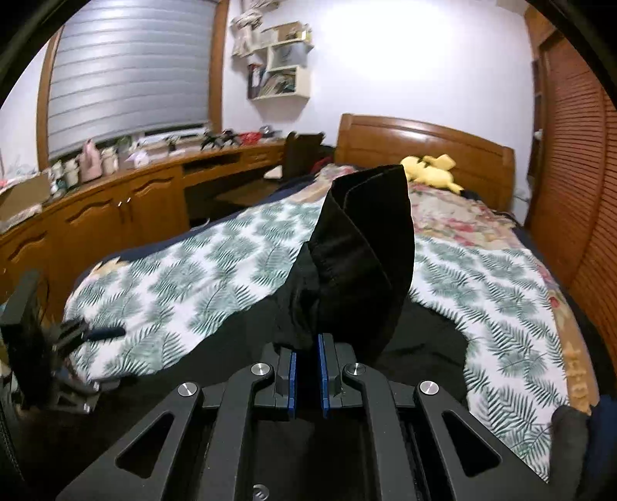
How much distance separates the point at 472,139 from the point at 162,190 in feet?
6.827

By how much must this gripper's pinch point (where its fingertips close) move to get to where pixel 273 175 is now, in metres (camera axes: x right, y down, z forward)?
(-0.214, -0.636, 1.524)

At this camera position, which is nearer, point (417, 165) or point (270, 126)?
point (417, 165)

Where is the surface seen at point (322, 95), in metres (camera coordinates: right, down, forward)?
(0.170, -1.414, 1.735)

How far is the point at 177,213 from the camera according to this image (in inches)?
45.52

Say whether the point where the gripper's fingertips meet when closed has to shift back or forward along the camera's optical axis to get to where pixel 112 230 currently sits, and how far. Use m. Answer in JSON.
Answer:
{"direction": "forward", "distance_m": 0.700}

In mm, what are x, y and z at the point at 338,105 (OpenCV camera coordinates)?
(301, -1291, 1713)

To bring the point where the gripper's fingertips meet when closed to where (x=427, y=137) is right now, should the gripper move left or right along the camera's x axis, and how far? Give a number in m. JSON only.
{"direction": "right", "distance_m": 0.926}

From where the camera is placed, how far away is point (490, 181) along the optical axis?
1316 millimetres

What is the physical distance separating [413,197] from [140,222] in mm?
1476

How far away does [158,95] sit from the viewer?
1136 mm

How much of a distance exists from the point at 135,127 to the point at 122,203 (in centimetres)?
71.6

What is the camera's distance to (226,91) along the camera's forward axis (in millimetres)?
1592

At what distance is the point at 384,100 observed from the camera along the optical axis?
5.023 feet

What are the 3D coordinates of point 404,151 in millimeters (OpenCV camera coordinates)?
(758, -798, 1554)

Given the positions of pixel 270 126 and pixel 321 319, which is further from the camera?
pixel 270 126

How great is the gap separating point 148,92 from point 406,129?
1.886 meters

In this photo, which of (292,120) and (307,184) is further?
(292,120)

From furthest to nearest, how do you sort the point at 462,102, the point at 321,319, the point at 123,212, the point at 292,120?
the point at 292,120 > the point at 462,102 > the point at 123,212 > the point at 321,319

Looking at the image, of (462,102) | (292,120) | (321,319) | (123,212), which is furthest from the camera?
(292,120)

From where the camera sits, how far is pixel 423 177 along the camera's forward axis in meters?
1.379

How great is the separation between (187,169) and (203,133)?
60.1 centimetres

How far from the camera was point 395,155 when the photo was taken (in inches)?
62.56

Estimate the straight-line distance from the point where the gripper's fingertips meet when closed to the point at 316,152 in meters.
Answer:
1.566

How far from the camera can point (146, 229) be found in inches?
39.52

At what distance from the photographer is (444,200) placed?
1.213 meters

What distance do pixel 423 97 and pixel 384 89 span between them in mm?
321
